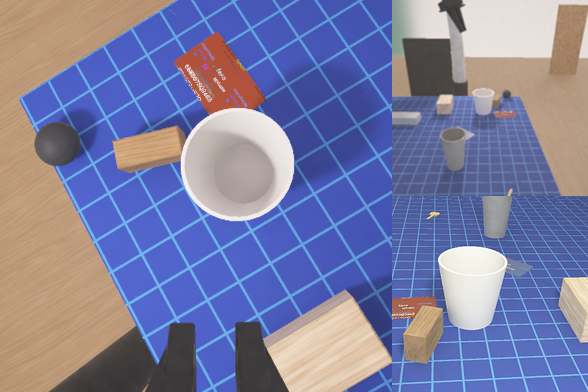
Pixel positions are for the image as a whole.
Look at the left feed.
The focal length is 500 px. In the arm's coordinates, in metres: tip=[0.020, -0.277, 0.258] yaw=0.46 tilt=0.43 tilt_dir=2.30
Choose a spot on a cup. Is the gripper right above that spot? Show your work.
Cup: at (237, 164)
Where the gripper would land: (256, 261)
Error right in the picture ≈ -0.015 m
Error up in the picture ≈ 0.090 m
Picture right, in the arm's axes = (cos(yaw), sin(yaw)) = (cos(0.46), sin(0.46)) = (0.896, 0.444)
Picture up, in the arm's axes = (-sin(yaw), cos(yaw)) = (-0.444, 0.896)
Move = error right * picture right + error up * picture up = -0.015 * (0.896, 0.444) + 0.090 * (-0.444, 0.896) = (-0.053, 0.074) m
New position = tip + move = (0.020, -0.277) + (-0.053, 0.074) = (-0.033, -0.203) m
Distance to move = sqrt((-0.053)^2 + 0.074^2) = 0.091 m
Lined up (within 0.02 m)? 0.091 >= 0.02, so no
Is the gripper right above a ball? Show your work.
Ball: at (57, 144)
Where the gripper would land: (256, 261)
Error right in the picture ≈ -0.177 m
Error up in the picture ≈ 0.110 m
Picture right, in the arm's axes = (cos(yaw), sin(yaw)) = (cos(0.46), sin(0.46)) = (0.896, 0.444)
Picture up, in the arm's axes = (-sin(yaw), cos(yaw)) = (-0.444, 0.896)
Move = error right * picture right + error up * picture up = -0.177 * (0.896, 0.444) + 0.110 * (-0.444, 0.896) = (-0.207, 0.020) m
New position = tip + move = (0.020, -0.277) + (-0.207, 0.020) = (-0.187, -0.257) m
Distance to move = sqrt((-0.207)^2 + 0.020^2) = 0.208 m
Lined up (within 0.02 m)? 0.208 >= 0.02, so no
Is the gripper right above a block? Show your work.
Block: at (327, 347)
Where the gripper would land: (256, 261)
Error right in the picture ≈ 0.055 m
Error up in the picture ≈ -0.064 m
Picture right, in the arm's axes = (cos(yaw), sin(yaw)) = (cos(0.46), sin(0.46)) = (0.896, 0.444)
Picture up, in the arm's axes = (-sin(yaw), cos(yaw)) = (-0.444, 0.896)
Move = error right * picture right + error up * picture up = 0.055 * (0.896, 0.444) + (-0.064) * (-0.444, 0.896) = (0.078, -0.033) m
New position = tip + move = (0.020, -0.277) + (0.078, -0.033) = (0.098, -0.310) m
Distance to move = sqrt(0.078^2 + (-0.033)^2) = 0.085 m
Lined up (within 0.02 m)? 0.085 >= 0.02, so no
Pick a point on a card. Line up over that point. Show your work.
Card: at (218, 77)
Where the gripper would land: (256, 261)
Error right in the picture ≈ -0.031 m
Error up in the picture ≈ 0.176 m
Picture right, in the arm's axes = (cos(yaw), sin(yaw)) = (cos(0.46), sin(0.46)) = (0.896, 0.444)
Picture up, in the arm's axes = (-sin(yaw), cos(yaw)) = (-0.444, 0.896)
Move = error right * picture right + error up * picture up = -0.031 * (0.896, 0.444) + 0.176 * (-0.444, 0.896) = (-0.106, 0.144) m
New position = tip + move = (0.020, -0.277) + (-0.106, 0.144) = (-0.086, -0.133) m
Distance to move = sqrt((-0.106)^2 + 0.144^2) = 0.179 m
Already lined up (within 0.02 m)? 0.179 >= 0.02, so no
